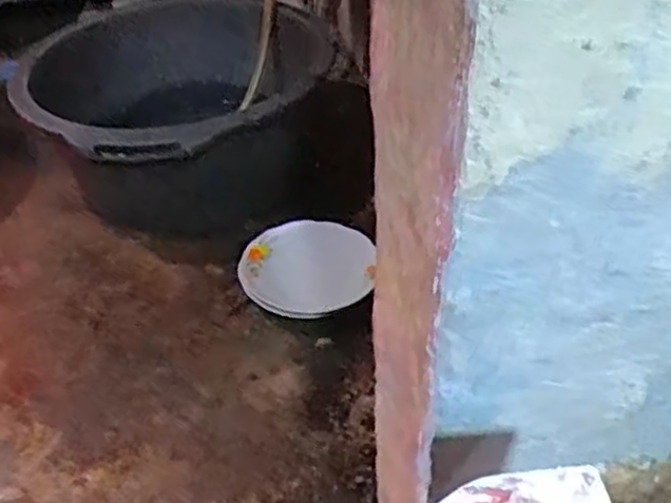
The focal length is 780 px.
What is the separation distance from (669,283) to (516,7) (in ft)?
0.56

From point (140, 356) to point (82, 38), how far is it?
1.593 ft

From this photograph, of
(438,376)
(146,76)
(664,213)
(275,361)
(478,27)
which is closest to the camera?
(478,27)

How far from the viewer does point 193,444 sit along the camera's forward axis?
984mm

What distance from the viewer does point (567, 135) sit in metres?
0.31

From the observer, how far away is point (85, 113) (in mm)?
1198

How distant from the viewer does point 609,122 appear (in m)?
0.31

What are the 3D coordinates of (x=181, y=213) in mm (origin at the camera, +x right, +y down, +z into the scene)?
(-252, -62, 1276)

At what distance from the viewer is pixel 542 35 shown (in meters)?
0.28

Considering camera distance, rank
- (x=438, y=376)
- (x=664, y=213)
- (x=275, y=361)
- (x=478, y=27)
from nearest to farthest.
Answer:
1. (x=478, y=27)
2. (x=664, y=213)
3. (x=438, y=376)
4. (x=275, y=361)

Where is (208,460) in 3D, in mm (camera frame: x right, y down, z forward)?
(-158, 260, 963)

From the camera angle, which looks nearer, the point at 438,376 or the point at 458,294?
the point at 458,294

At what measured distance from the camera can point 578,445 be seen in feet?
1.50

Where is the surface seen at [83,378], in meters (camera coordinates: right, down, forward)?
(-0.359, 0.180, 1.100)

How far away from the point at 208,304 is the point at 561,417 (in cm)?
86.2

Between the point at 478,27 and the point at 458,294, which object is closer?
the point at 478,27

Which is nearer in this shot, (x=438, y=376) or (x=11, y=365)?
(x=438, y=376)

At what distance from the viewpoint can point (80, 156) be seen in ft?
3.94

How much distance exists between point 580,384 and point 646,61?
190 mm

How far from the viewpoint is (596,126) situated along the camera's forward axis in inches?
12.08

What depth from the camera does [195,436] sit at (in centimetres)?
99.3

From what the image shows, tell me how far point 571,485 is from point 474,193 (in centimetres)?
12.5

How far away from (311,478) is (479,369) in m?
0.55
